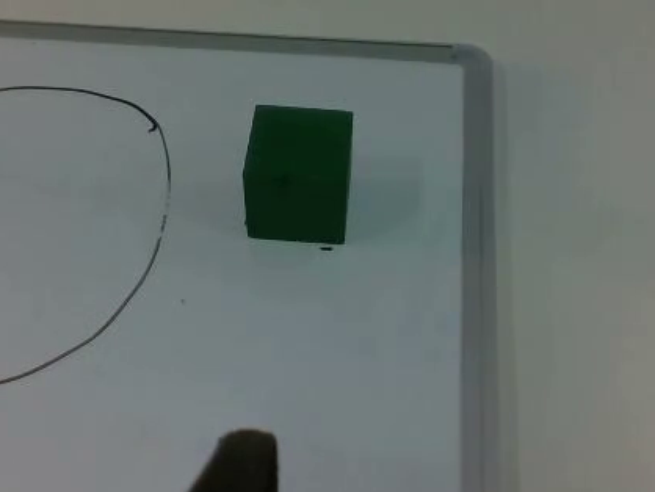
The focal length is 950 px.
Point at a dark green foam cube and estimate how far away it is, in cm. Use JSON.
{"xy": [298, 157], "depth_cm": 45.8}
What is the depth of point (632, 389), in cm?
43.4
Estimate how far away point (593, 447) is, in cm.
41.5
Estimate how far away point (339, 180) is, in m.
0.453
